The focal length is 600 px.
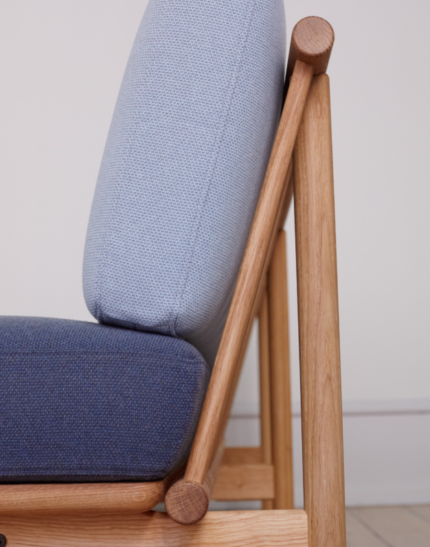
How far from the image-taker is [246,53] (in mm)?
599

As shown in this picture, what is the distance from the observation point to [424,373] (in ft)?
6.71

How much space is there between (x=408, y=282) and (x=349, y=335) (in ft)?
0.88

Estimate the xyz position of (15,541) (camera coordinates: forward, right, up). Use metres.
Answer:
(0.59, -0.20, -0.26)

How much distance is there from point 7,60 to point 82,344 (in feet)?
5.93

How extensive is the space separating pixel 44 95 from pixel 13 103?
11cm

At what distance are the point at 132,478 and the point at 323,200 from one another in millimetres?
357

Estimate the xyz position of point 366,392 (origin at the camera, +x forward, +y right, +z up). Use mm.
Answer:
(2041, 511, -402)

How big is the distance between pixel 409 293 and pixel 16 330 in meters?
1.72

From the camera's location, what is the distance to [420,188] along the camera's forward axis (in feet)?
6.85

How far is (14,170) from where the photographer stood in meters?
2.03

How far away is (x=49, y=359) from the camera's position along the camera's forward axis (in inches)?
21.6

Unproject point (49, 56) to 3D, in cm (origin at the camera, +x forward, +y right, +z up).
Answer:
(207, -57, 75)

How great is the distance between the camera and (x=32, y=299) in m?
2.01

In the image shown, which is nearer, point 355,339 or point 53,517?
point 53,517

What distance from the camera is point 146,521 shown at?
0.59 meters

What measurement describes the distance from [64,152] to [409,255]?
1.23 m

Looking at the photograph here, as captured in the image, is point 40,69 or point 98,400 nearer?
point 98,400

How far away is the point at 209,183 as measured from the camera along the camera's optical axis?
0.58 meters

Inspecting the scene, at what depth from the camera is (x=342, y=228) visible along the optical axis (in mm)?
2071
